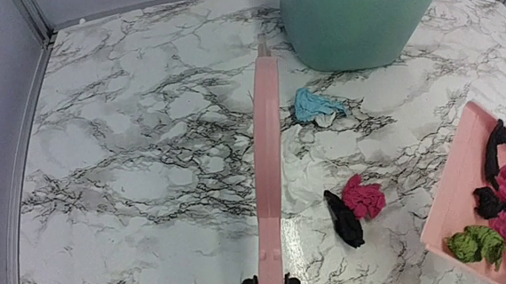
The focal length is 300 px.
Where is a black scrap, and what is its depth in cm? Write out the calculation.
Location: (343, 220)
Endpoints: (333, 223), (354, 212)
Span in the image = sqrt((354 - 333)^2 + (223 - 212)^2) = 24 px
Actual span: about 2.7 cm
Depth = focal length * actual span / span in the image = 300 * 2.7 / 24 = 33.8 cm
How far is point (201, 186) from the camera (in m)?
0.346
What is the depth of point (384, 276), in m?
0.302
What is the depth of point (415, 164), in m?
0.370
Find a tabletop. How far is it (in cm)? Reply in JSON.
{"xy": [140, 148], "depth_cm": 36.5}
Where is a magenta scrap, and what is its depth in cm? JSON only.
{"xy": [363, 197], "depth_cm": 32.4}
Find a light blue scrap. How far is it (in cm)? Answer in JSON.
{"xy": [316, 106], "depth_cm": 36.9}
